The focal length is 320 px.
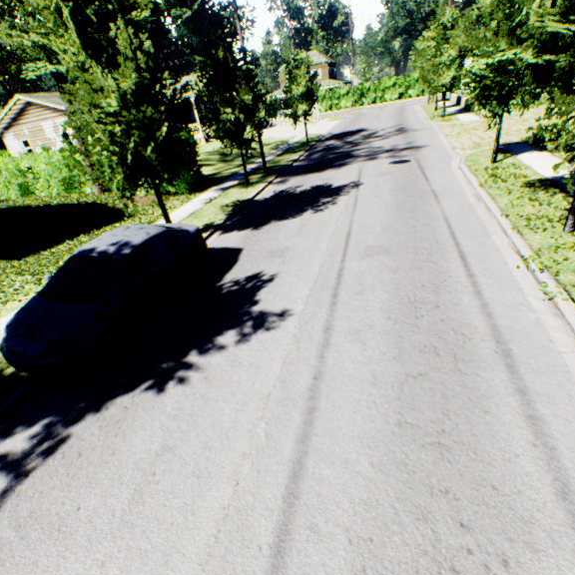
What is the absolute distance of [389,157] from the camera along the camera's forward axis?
57.5 ft

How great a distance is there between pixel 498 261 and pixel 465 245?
0.99 metres

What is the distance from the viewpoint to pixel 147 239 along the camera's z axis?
709 centimetres

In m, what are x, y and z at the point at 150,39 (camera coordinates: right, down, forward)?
(-31.94, -57.65, 74.98)

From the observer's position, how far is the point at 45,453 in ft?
14.8

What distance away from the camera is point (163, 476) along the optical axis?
3927mm

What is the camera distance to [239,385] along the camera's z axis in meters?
5.02

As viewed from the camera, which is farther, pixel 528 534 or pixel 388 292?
pixel 388 292

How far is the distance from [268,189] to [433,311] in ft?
39.1

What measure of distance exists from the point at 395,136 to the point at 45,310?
24.0m

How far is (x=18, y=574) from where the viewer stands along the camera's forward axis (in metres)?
3.27

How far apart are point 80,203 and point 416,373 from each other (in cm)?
1820

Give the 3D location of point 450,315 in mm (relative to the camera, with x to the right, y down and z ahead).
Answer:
(2894, 509, 5667)

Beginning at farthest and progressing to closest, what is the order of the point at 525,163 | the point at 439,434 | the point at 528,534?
the point at 525,163 → the point at 439,434 → the point at 528,534

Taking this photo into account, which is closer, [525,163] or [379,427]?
[379,427]

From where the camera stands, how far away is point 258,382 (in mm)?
5010

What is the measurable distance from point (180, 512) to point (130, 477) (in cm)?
91

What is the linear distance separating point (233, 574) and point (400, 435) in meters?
2.30

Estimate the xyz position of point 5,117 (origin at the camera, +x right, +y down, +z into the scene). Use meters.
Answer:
(-25.44, -15.33, 28.94)

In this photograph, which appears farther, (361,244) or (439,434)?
(361,244)

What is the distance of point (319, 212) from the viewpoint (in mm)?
11580

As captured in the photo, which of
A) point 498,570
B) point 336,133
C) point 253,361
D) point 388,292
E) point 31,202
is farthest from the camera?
point 336,133

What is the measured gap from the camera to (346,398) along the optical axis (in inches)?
177
